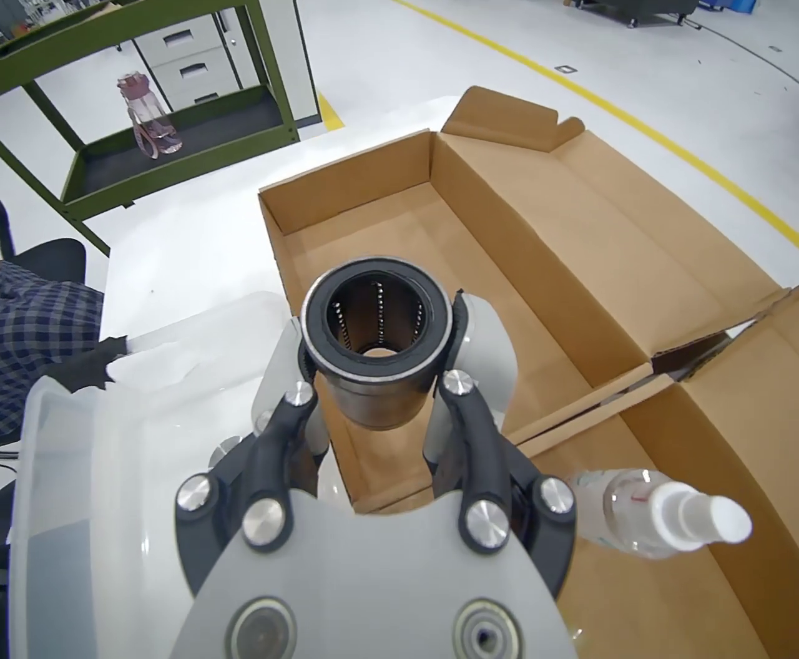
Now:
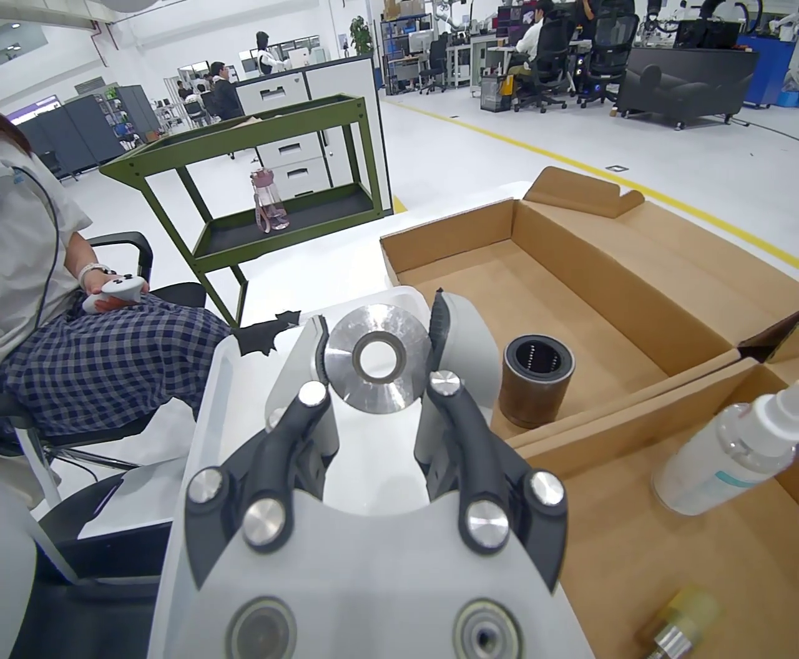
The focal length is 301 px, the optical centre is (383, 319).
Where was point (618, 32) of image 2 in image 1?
out of view
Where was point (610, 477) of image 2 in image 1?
hidden
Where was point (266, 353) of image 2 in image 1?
[101, 382]
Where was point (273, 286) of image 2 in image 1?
[139, 254]
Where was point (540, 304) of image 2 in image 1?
[453, 275]
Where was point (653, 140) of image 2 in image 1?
[607, 38]
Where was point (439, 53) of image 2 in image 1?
out of view
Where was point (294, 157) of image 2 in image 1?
[186, 49]
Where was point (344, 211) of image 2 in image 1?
[251, 126]
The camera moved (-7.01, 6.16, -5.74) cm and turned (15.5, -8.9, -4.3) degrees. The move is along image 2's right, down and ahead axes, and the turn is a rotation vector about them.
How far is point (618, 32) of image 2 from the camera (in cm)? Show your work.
Same point in image 1: out of view, so can't triangulate
Estimated depth ~ 264.4 cm
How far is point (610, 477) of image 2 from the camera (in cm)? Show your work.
Same point in image 1: hidden, so can't triangulate
Estimated depth ~ 21.6 cm
